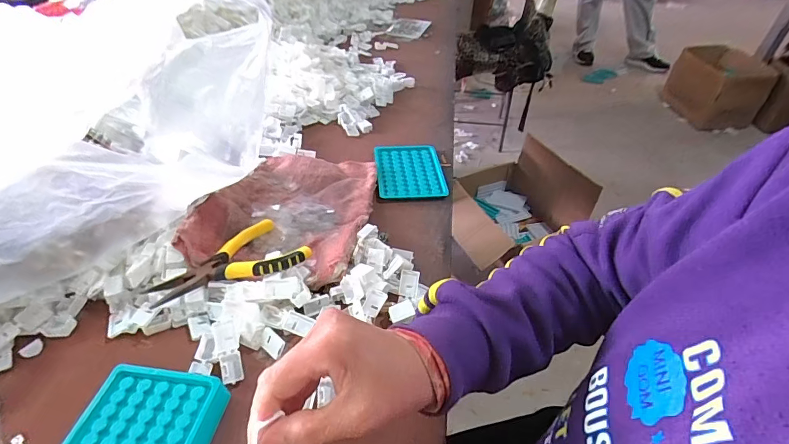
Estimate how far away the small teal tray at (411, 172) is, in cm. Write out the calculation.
Endpoints: (376, 172), (444, 172)
True span ≈ 10.0 cm
Apparent span = 444 − 376 = 68 px
Focal length ≈ 420 px
Distance = focal length × true span ÷ apparent span = 420 × 10.0 ÷ 68 = 61.8 cm
